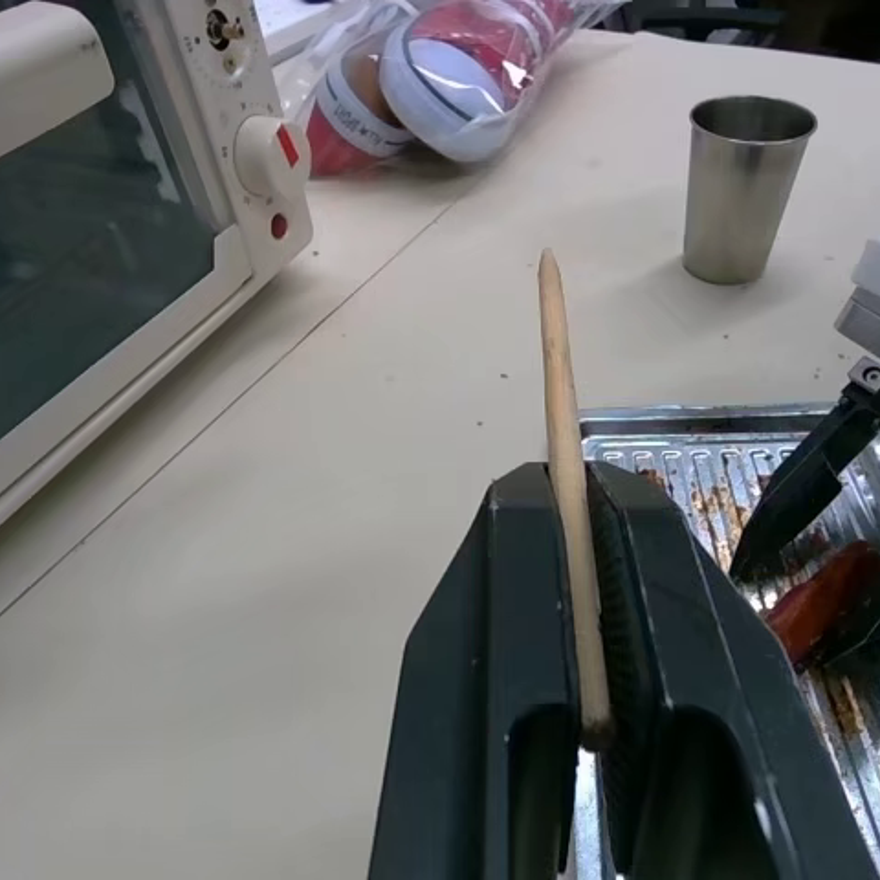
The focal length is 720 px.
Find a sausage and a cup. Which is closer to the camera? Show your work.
Sausage: pixel (811, 609), depth ≈ 23.4 cm
Cup: pixel (728, 184), depth ≈ 36.2 cm
Compare the depths: 23.4 < 36.2
Closer to the camera: sausage
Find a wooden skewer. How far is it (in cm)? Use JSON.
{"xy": [565, 462], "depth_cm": 9.5}
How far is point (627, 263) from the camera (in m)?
0.42
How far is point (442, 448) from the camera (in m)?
0.32
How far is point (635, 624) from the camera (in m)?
0.07
